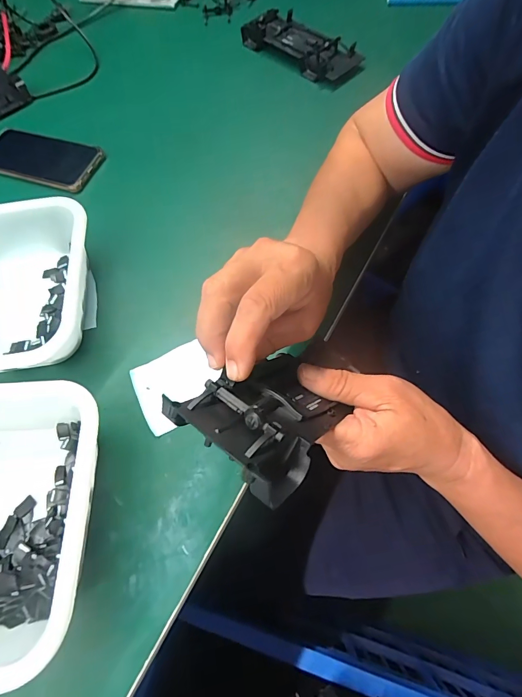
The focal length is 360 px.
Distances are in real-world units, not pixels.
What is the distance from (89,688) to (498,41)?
500mm

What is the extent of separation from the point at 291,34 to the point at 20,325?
0.56m

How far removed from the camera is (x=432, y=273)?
0.31m

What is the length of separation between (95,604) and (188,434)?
5.40 inches

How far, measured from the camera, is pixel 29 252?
0.41 metres

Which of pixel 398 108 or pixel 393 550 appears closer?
pixel 398 108

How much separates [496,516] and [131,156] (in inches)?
25.46

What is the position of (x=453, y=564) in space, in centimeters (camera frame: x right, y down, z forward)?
(21.7, 24.1, 42.4)

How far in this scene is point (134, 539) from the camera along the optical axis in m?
0.30

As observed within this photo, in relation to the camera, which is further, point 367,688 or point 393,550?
point 367,688

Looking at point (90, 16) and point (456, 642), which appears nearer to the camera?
point (90, 16)

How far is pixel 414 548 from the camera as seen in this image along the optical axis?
0.43 metres

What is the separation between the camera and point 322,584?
0.45 m

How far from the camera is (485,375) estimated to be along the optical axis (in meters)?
0.27

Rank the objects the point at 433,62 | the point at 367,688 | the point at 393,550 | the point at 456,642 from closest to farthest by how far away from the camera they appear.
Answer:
the point at 433,62
the point at 393,550
the point at 367,688
the point at 456,642

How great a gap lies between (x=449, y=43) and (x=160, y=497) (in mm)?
408

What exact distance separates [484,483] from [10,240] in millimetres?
494

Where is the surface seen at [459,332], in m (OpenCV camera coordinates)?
(0.155, -0.013, 0.284)

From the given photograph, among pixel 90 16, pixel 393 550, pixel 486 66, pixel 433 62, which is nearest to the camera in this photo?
pixel 486 66

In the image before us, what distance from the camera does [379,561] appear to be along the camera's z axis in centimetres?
43.1

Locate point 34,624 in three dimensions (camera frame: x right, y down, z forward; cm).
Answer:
(-16.1, 19.5, 26.6)

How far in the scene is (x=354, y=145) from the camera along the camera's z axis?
0.33 m

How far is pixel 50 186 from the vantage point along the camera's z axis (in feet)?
1.48
